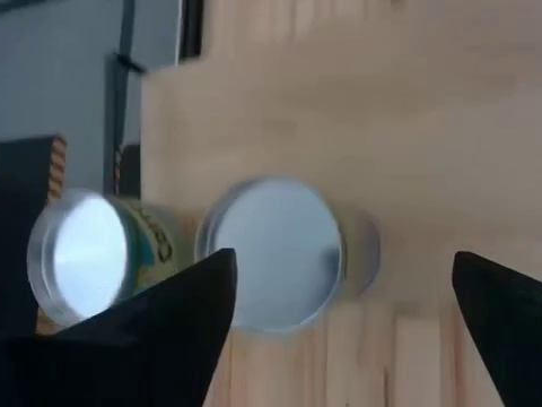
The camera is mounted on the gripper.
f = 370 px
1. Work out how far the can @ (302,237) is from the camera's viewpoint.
14.9 centimetres
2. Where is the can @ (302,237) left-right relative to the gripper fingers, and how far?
Left: 1.8 centimetres
